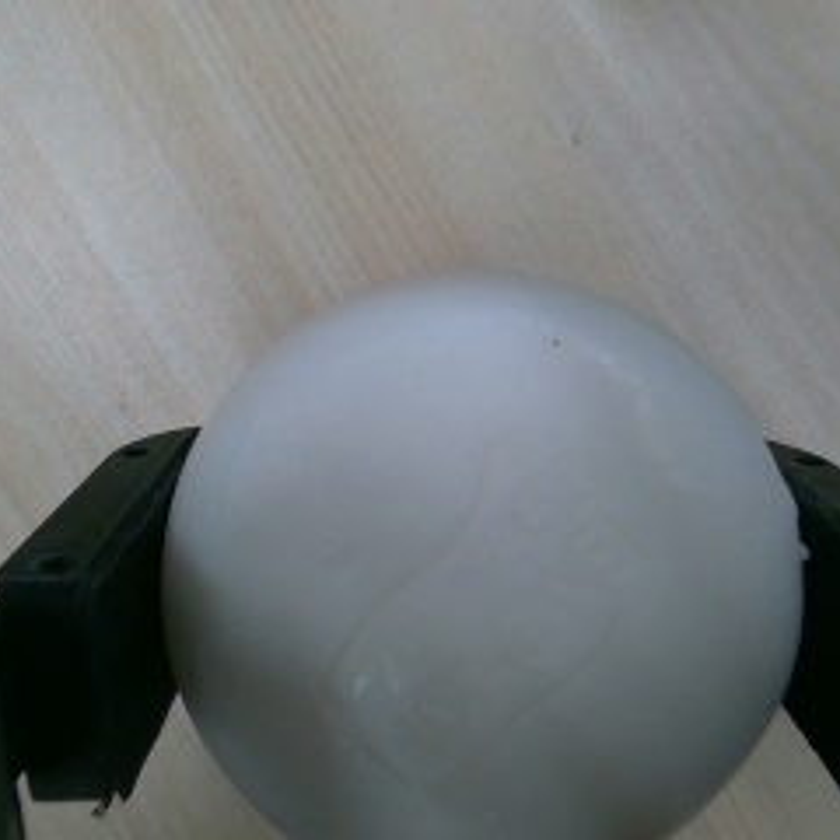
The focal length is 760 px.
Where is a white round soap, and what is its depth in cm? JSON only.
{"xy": [484, 561], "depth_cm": 6.7}
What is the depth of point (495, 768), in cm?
6.8
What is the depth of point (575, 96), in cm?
12.9
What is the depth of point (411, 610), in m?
0.068
